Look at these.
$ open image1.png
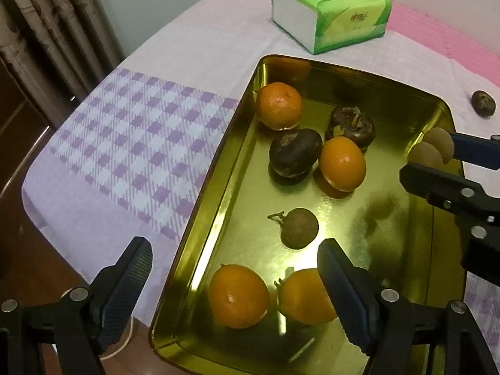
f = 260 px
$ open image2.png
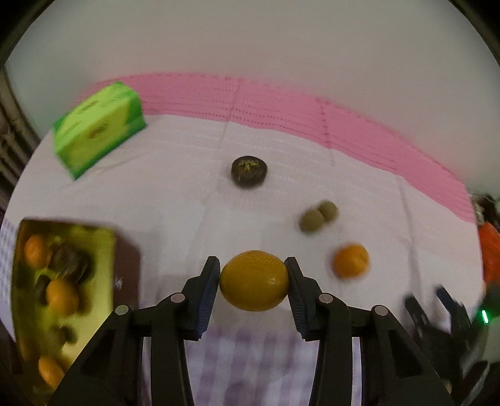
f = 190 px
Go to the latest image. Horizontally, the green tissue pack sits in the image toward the left.
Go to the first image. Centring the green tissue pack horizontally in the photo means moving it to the left.
